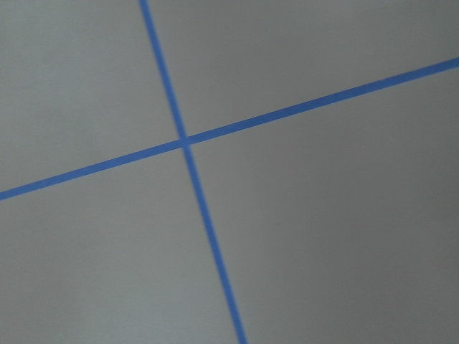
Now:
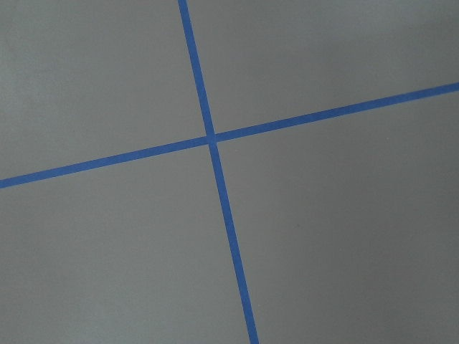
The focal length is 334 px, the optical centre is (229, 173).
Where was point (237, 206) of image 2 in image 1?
[214, 207]
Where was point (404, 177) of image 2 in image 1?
[385, 168]
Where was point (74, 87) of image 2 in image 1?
[52, 101]
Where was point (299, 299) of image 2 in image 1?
[282, 296]
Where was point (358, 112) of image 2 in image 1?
[333, 103]
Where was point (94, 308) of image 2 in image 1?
[87, 310]
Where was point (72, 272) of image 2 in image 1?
[65, 277]
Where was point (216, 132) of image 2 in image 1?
[188, 134]
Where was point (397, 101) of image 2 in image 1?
[375, 88]
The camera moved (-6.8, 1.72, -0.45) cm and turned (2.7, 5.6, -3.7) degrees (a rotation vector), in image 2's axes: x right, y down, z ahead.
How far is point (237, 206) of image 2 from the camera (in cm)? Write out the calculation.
Match in image 1: (214, 207)
Lens distortion: small
Without the rotation = (214, 207) rotated by (-2.7, -5.6, 3.7) degrees = (178, 221)
Disparity in x = 178 - 237 = -59 px
Pixels from centre = 178 - 229 = -51 px
Depth = (focal length * move right - pixels from centre * move ahead) / disparity = (334 * (-6.8) - (-51) * (-0.45)) / (-59) = (-2271.2 - 22.95) / (-59) = -2294.15 / (-59) = 38.9 cm
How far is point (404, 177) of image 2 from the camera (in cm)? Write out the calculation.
Match in image 1: (385, 168)
Lens distortion: small
Without the rotation = (385, 168) rotated by (-2.7, -5.6, 3.7) degrees = (347, 192)
Disparity in x = 347 - 404 = -57 px
Pixels from centre = 347 - 229 = 118 px
Depth = (focal length * move right - pixels from centre * move ahead) / disparity = (334 * (-6.8) - 118 * (-0.45)) / (-57) = (-2271.2 - (-53.1)) / (-57) = -2218.1 / (-57) = 38.9 cm
